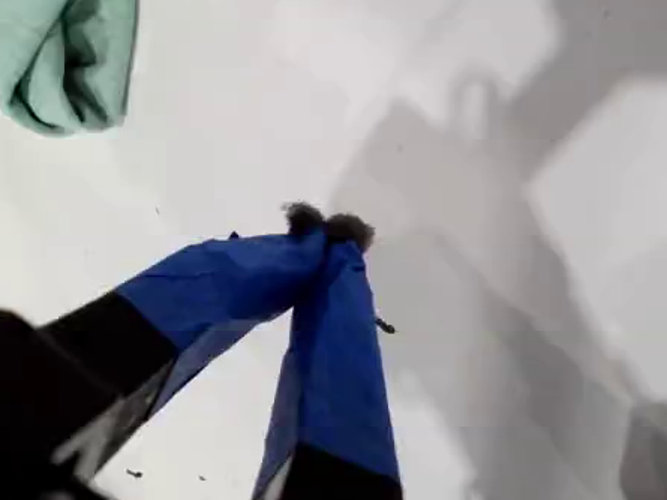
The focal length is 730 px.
Prompt: Find the distance between the spot at pixel (600, 301) and the camera. A rough figure will do.
Response: 8 inches.

Prompt: The spot at pixel (308, 14) and the spot at pixel (74, 29): which of them is farther from the lens?
Response: The spot at pixel (74, 29).

Prompt: Is the spot at pixel (87, 261) more than 20 inches from where the picture was taken?
Response: No.

Prompt: Give me the range from the camera to the spot at pixel (568, 321). A rough figure will do.
Response: 8 inches.

